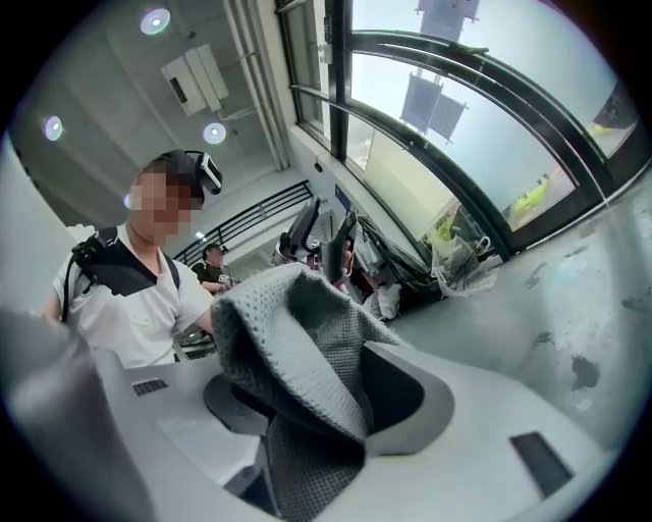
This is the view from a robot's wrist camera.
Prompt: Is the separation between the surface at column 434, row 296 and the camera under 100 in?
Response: yes

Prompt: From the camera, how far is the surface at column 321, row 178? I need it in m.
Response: 2.709

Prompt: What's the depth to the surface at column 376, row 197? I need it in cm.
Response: 197.9

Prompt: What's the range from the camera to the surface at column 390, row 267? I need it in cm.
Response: 155.7

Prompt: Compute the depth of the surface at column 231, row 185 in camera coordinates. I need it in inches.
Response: 134.1

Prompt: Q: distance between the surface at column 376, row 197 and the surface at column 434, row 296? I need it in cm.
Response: 145.7

